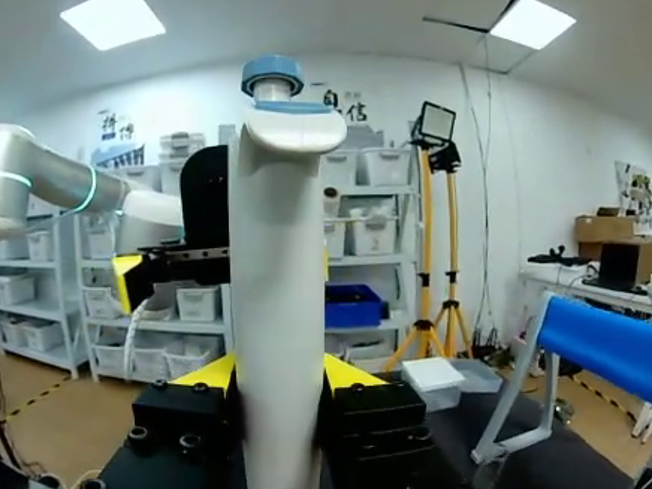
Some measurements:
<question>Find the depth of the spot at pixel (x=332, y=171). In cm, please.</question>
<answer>191.3</answer>
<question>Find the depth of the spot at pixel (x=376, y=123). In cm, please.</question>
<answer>240.3</answer>
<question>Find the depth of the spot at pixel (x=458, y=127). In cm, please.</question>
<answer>245.2</answer>
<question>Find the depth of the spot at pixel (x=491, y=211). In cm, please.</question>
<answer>250.4</answer>
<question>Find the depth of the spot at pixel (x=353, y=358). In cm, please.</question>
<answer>205.6</answer>
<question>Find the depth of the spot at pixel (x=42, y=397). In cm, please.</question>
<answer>135.5</answer>
